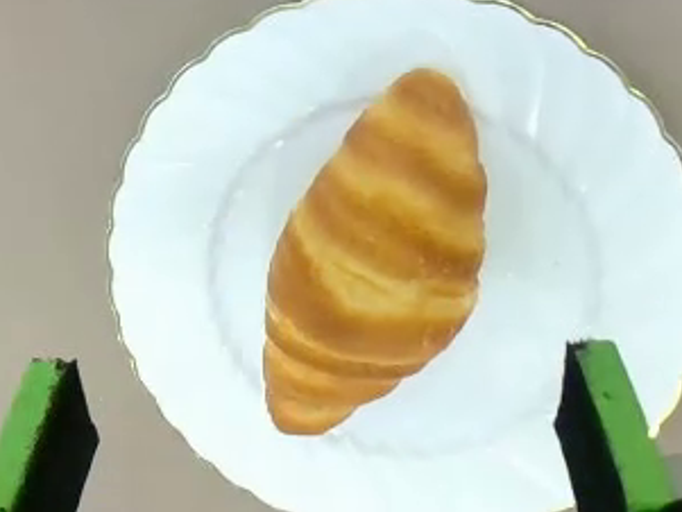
How far apart, point to point, are the golden-brown ridged bread at (379, 250) and the white plate at (597, 220)?
A. 2.6 cm
B. 7.9 cm
C. 4.5 cm
D. 13.7 cm
Answer:
B. 7.9 cm
Judging by the image, how wide do you think the golden-brown ridged bread at (379, 250) is?
A. 10.5 cm
B. 6.6 cm
Answer:
B. 6.6 cm
